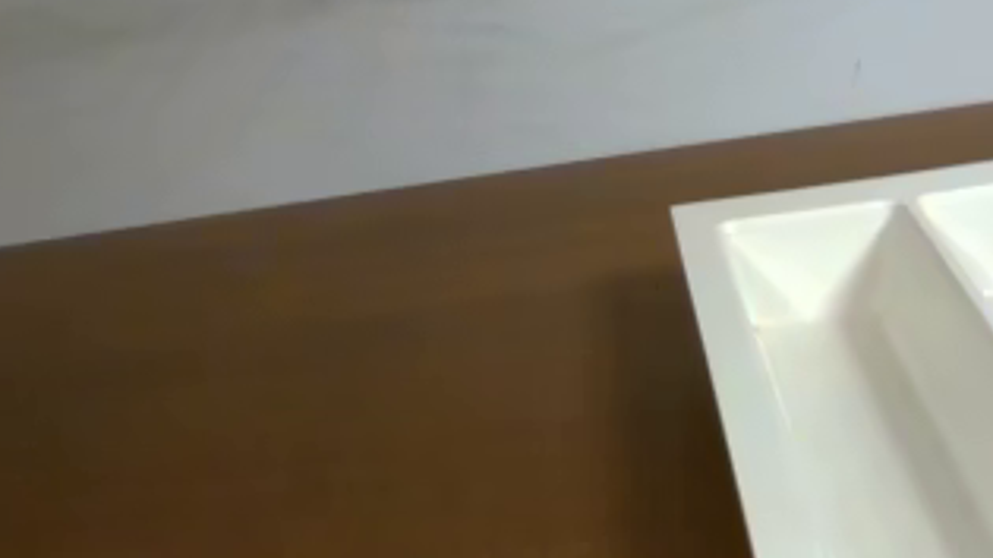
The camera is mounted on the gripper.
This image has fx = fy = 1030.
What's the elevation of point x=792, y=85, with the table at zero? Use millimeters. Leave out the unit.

25

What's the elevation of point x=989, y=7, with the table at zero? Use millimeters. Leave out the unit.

53

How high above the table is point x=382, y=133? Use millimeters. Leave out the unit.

34

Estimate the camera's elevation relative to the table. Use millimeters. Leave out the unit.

242

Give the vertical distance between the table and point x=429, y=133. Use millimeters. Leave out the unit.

30

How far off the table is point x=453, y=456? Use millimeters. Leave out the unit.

0

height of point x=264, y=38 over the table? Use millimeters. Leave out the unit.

100

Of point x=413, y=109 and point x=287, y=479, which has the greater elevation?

point x=413, y=109

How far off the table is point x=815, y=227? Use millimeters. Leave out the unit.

40

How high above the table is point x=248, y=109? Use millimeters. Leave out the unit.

61

